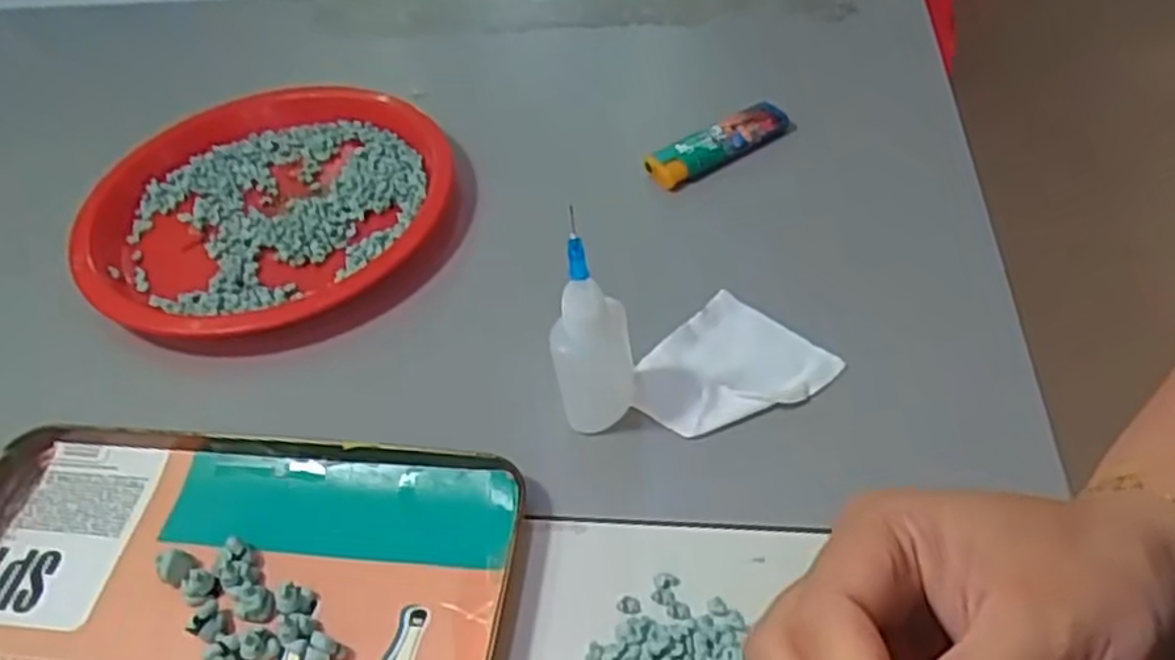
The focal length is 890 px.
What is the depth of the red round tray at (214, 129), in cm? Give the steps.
Edges: (71, 276), (452, 148)
Real span ~ 20.2 cm
Apparent span = sqrt((452 - 71)**2 + (276 - 148)**2) = 402 px
Depth = focal length * real span / apparent span = 890 * 20.2 / 402 = 44.7 cm
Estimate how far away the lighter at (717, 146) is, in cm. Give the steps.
Edges: (652, 178), (786, 113)
Real span ~ 7.6 cm
Apparent span = sqrt((786 - 652)**2 + (178 - 113)**2) = 149 px
Depth = focal length * real span / apparent span = 890 * 7.6 / 149 = 45.4 cm
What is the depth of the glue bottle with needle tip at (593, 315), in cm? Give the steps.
Edges: (568, 207), (603, 431)
Real span ~ 8.2 cm
Apparent span = sqrt((603 - 568)**2 + (431 - 207)**2) = 227 px
Depth = focal length * real span / apparent span = 890 * 8.2 / 227 = 32.1 cm
